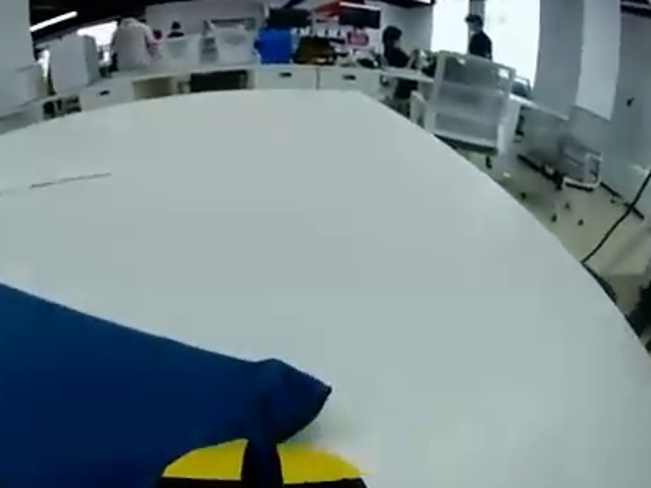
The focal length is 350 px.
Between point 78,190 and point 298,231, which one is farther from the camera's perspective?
point 78,190

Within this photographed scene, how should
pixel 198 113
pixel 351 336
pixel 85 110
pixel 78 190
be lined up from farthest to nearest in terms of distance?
pixel 85 110
pixel 198 113
pixel 78 190
pixel 351 336

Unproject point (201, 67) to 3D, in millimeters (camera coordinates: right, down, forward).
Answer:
(-726, -1157, 1946)

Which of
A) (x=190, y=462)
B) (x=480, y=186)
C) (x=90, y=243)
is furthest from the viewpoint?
(x=480, y=186)

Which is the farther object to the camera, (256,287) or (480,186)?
(480,186)

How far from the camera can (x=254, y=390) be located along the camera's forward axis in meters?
0.121

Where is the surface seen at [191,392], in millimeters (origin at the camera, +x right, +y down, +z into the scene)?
(-52, 58, 122)

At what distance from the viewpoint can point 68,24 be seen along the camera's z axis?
13.878 ft

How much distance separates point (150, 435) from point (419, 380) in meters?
0.113

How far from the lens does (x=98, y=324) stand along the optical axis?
0.146m

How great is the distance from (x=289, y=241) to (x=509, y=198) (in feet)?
0.828

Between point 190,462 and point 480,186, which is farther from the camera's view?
point 480,186

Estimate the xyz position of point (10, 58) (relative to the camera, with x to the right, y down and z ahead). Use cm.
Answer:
(-255.5, -179.2, 180.4)

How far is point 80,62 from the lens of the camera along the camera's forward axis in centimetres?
171.4

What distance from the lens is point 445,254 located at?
23.1 cm

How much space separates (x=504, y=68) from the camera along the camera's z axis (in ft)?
5.224

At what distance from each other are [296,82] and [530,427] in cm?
220.3

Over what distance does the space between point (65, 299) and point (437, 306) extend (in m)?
0.214

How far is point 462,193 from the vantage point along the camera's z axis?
33.1cm

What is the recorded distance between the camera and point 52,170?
36.1 cm

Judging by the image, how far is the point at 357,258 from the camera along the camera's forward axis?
217 mm

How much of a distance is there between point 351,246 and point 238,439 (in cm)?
14.9

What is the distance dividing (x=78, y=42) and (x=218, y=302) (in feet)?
8.404
